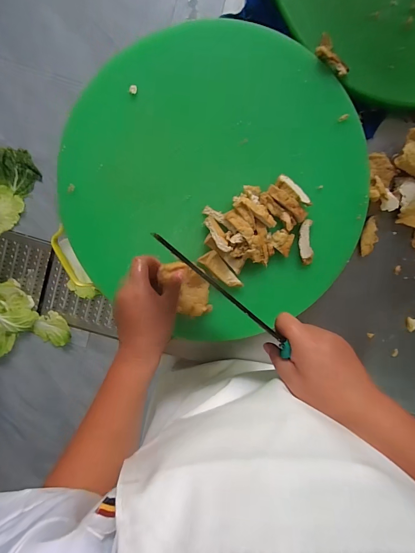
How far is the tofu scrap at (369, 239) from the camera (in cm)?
45.7
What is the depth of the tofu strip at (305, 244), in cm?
42.0
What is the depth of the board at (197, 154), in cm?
42.7
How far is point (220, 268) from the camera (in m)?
0.418
